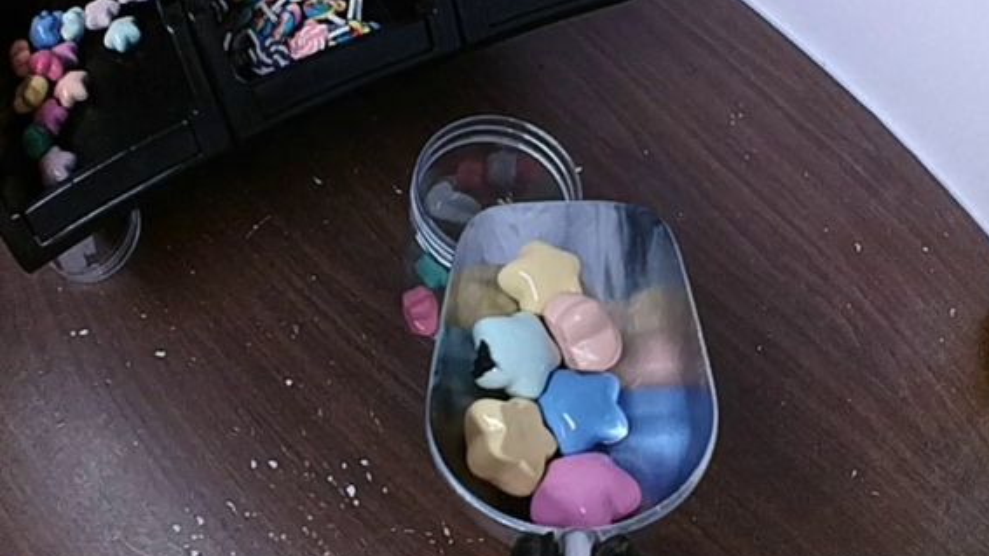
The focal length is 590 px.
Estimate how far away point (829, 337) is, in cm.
37.0
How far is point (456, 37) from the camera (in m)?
0.28
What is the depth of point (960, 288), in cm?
43.5
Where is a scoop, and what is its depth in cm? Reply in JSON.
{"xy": [634, 272], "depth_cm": 14.5}
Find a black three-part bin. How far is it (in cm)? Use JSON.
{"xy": [168, 105], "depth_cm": 25.9}
